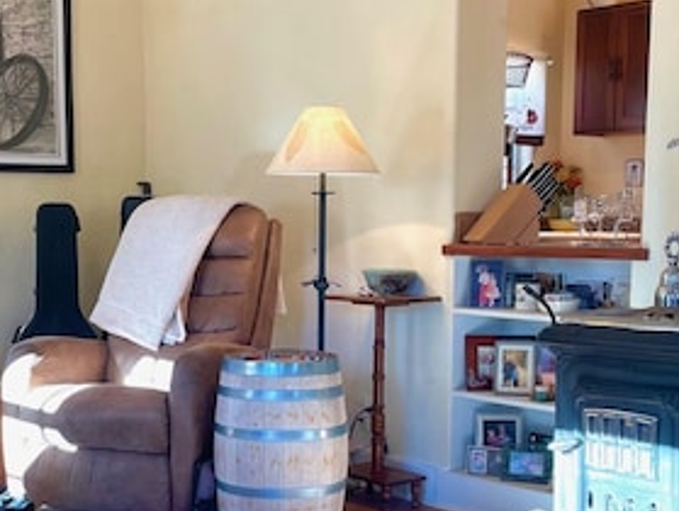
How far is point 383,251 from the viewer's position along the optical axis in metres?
4.38

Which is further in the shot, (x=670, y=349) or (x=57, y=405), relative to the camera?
(x=57, y=405)

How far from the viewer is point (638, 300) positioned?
367 centimetres

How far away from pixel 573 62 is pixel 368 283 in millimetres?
2496

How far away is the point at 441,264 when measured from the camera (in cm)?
417

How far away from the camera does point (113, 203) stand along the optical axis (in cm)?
532

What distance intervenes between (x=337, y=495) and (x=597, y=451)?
993 millimetres

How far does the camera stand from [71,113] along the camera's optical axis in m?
5.15

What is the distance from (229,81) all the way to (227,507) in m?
2.17

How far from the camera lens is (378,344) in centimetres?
409

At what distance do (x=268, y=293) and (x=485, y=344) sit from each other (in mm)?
782

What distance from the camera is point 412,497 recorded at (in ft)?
13.7

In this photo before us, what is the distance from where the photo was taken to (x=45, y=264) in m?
4.73

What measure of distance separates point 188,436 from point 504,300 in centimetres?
126

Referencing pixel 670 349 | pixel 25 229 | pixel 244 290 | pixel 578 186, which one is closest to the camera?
pixel 670 349

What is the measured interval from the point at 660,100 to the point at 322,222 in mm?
1214

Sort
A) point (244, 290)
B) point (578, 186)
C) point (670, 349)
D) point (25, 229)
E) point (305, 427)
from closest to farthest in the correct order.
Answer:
point (670, 349) → point (305, 427) → point (244, 290) → point (25, 229) → point (578, 186)

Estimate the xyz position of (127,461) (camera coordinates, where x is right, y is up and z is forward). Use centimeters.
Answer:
(-68, -66, 362)

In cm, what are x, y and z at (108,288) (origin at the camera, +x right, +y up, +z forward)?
(-88, -12, 435)

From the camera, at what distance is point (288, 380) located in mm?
3377

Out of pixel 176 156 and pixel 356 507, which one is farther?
pixel 176 156

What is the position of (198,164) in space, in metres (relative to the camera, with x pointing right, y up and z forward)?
(-0.64, 0.41, 5.19)

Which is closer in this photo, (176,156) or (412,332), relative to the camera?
(412,332)
